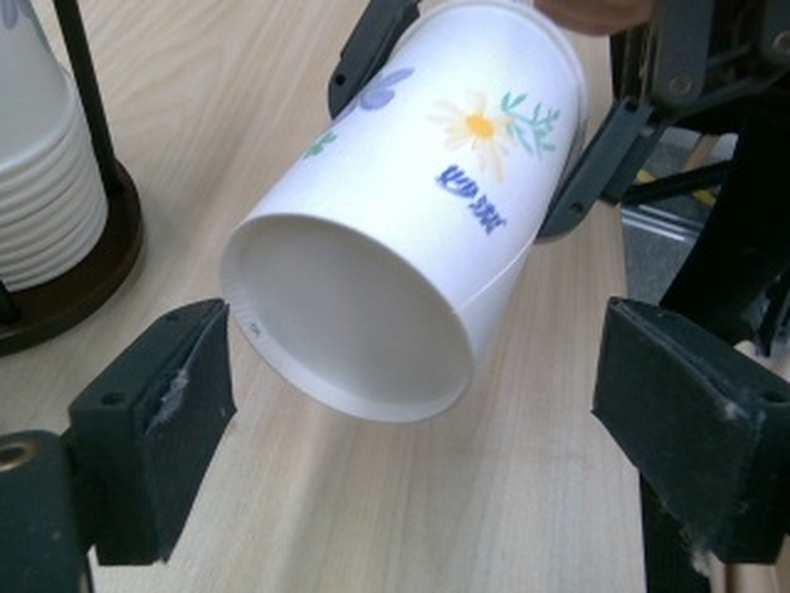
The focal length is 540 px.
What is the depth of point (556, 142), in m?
0.117
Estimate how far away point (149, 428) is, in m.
0.066
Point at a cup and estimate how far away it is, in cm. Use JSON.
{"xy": [376, 253], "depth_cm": 8.6}
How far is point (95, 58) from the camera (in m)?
0.274
